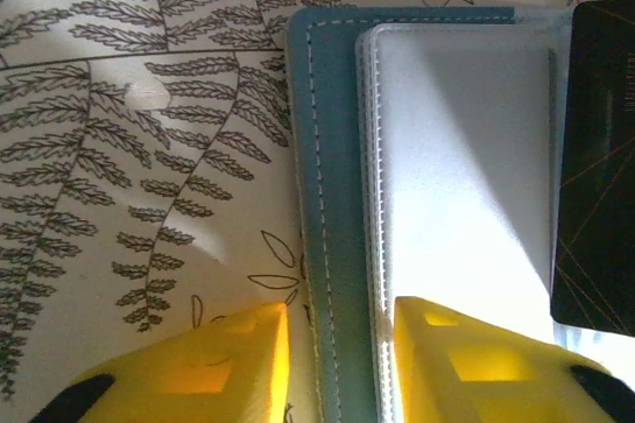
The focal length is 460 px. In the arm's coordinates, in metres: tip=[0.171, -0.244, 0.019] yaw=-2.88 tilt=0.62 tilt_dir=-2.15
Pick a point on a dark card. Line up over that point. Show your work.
Dark card: at (626, 191)
Where the gripper would land: (336, 317)
Offset right in the image ≈ 0.070 m
Offset up in the image ≈ 0.024 m
Image right, in the arm's axes = (cos(yaw), sin(yaw)) = (cos(-2.88), sin(-2.88)) = (-0.966, -0.259)
Image up, in the arm's axes = (-sin(yaw), cos(yaw)) = (0.259, -0.966)
Move = offset right * image right + offset up * image up = 0.070 * (-0.966, -0.259) + 0.024 * (0.259, -0.966) = (-0.061, -0.041) m
Target = tip + move = (0.171, -0.244) + (-0.061, -0.041) = (0.110, -0.285) m
Distance to move = sqrt((-0.061)^2 + (-0.041)^2) = 0.073 m
Already lined up (within 0.02 m)? 0.073 >= 0.02, so no
